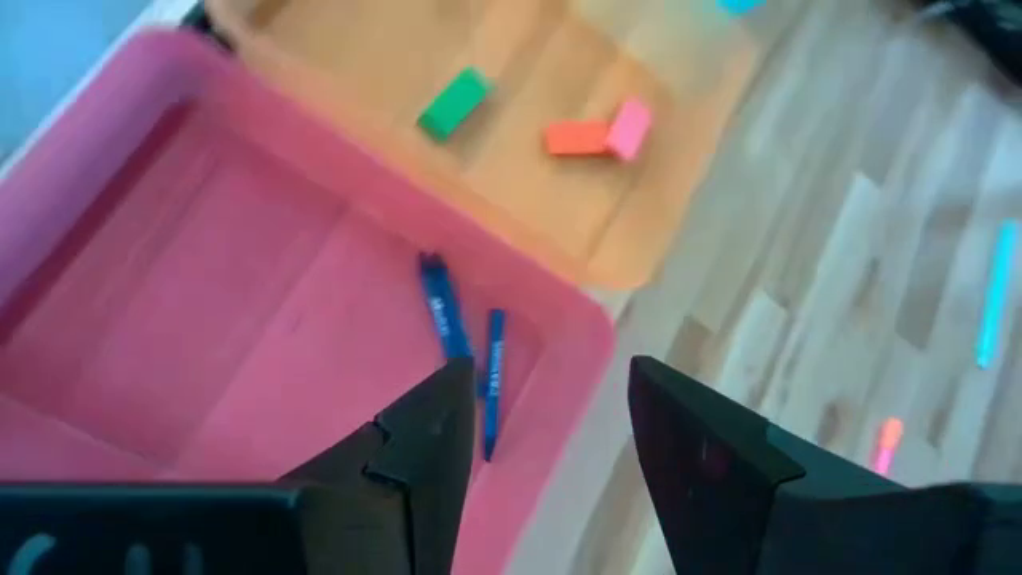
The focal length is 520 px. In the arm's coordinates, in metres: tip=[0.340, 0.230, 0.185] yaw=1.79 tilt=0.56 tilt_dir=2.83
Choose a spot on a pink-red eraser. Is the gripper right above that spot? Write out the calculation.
Pink-red eraser: pixel (629, 126)
Spot straight below the gripper: (430, 367)
Error right in the picture ≈ 0.127 m
Error up in the picture ≈ 0.156 m
Picture right, in the arm's axes = (cos(yaw), sin(yaw)) = (cos(1.79), sin(1.79)) = (-0.217, 0.976)
Picture up, in the arm's axes = (-sin(yaw), cos(yaw)) = (-0.976, -0.217)
Move = error right * picture right + error up * picture up = 0.127 * (-0.217, 0.976) + 0.156 * (-0.976, -0.217) = (-0.180, 0.090) m
Target = tip + move = (0.340, 0.230) + (-0.180, 0.090) = (0.160, 0.320) m
Distance to move = sqrt((-0.180)^2 + 0.090^2) = 0.201 m
Lined up (within 0.02 m)? 0.201 >= 0.02, so no
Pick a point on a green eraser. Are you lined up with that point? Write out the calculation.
Green eraser: pixel (467, 90)
Spot straight below the gripper: (430, 367)
Error right in the picture ≈ 0.017 m
Error up in the picture ≈ 0.164 m
Picture right, in the arm's axes = (cos(yaw), sin(yaw)) = (cos(1.79), sin(1.79)) = (-0.217, 0.976)
Picture up, in the arm's axes = (-sin(yaw), cos(yaw)) = (-0.976, -0.217)
Move = error right * picture right + error up * picture up = 0.017 * (-0.217, 0.976) + 0.164 * (-0.976, -0.217) = (-0.164, -0.019) m
Target = tip + move = (0.340, 0.230) + (-0.164, -0.019) = (0.176, 0.211) m
Distance to move = sqrt((-0.164)^2 + (-0.019)^2) = 0.165 m
Lined up (within 0.02 m)? 0.165 >= 0.02, so no
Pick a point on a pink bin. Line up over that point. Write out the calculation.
Pink bin: pixel (217, 334)
Spot straight below the gripper: (430, 367)
Error right in the picture ≈ -0.110 m
Error up in the picture ≈ 0.017 m
Picture right, in the arm's axes = (cos(yaw), sin(yaw)) = (cos(1.79), sin(1.79)) = (-0.217, 0.976)
Picture up, in the arm's axes = (-sin(yaw), cos(yaw)) = (-0.976, -0.217)
Move = error right * picture right + error up * picture up = -0.110 * (-0.217, 0.976) + 0.017 * (-0.976, -0.217) = (0.007, -0.111) m
Target = tip + move = (0.340, 0.230) + (0.007, -0.111) = (0.347, 0.119) m
Distance to move = sqrt(0.007^2 + (-0.111)^2) = 0.111 m
Lined up before the move (within 0.02 m)? 0.111 >= 0.02, so no
